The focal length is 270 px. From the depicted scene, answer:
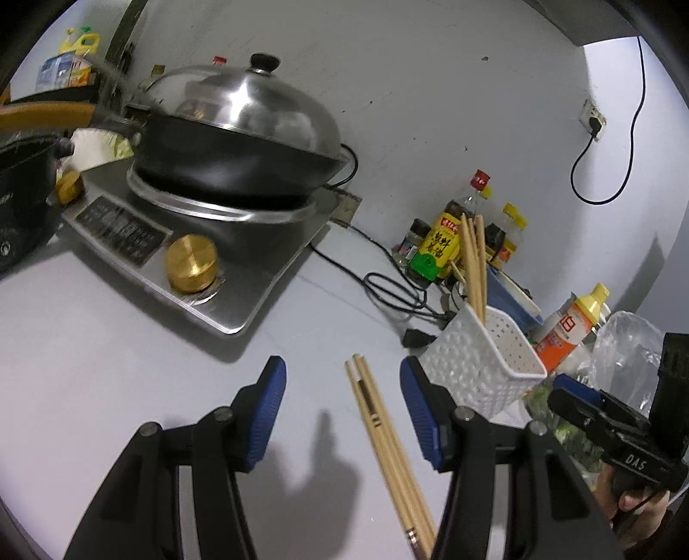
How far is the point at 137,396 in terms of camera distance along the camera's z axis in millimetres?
150

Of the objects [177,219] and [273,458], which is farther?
[177,219]

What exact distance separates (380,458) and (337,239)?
42.1 centimetres

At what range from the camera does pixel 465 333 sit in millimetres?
240

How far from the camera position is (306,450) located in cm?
18.7

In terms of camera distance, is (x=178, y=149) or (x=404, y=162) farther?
(x=404, y=162)

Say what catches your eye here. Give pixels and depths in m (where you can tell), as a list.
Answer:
- induction cooker (194, 241): 0.169 m
- lidded wok (241, 142): 0.185 m
- white perforated basket (482, 362): 0.210 m
- black power cord (396, 293)

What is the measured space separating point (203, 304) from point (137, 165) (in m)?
0.213

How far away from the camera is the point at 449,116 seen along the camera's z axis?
0.446 m

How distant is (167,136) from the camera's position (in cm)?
16.1

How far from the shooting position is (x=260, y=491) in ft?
0.473

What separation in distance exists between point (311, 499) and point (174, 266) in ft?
0.642

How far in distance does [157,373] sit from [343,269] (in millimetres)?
324

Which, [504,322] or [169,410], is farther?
[504,322]

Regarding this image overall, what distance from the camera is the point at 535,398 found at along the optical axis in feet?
1.111

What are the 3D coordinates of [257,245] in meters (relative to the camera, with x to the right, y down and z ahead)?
(-0.078, -0.045, 0.234)

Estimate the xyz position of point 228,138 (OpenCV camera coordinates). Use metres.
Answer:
(-0.094, -0.129, 0.177)

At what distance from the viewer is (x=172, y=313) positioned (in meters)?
0.227
